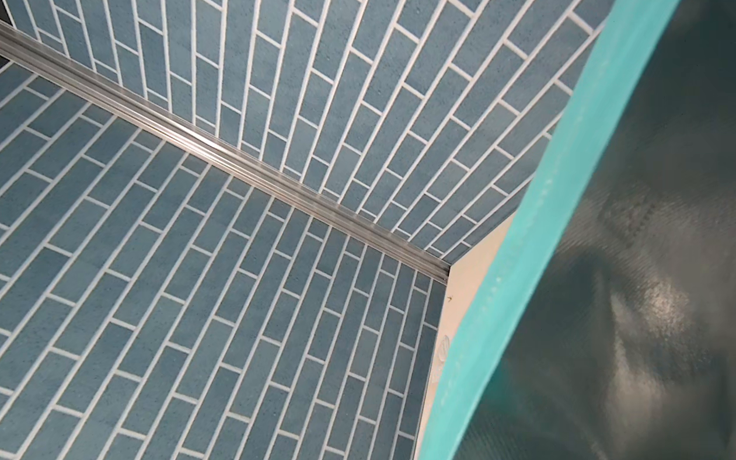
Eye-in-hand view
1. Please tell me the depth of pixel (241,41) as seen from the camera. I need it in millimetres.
632 millimetres.
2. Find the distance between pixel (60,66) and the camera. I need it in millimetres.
776 millimetres.
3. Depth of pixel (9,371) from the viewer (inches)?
21.8 inches.
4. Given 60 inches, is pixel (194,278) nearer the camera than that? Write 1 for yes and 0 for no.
1
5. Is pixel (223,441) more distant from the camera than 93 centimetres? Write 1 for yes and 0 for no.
0
